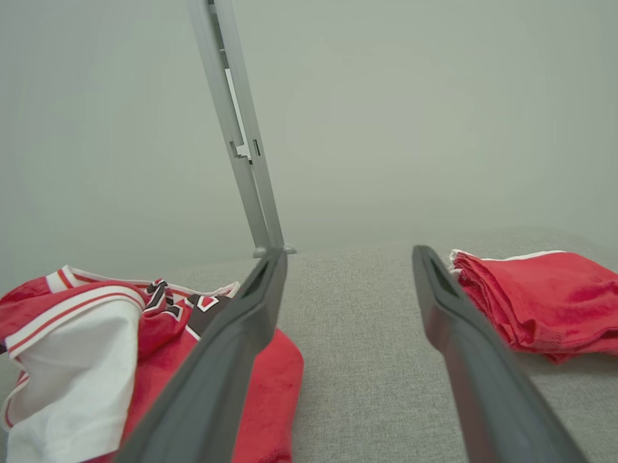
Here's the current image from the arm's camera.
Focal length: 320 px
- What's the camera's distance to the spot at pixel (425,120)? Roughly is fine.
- 66 centimetres
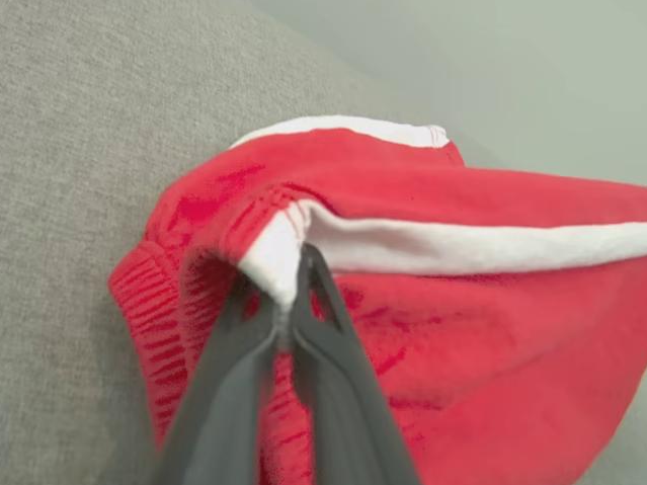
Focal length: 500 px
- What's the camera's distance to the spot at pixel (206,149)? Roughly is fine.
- 21 centimetres
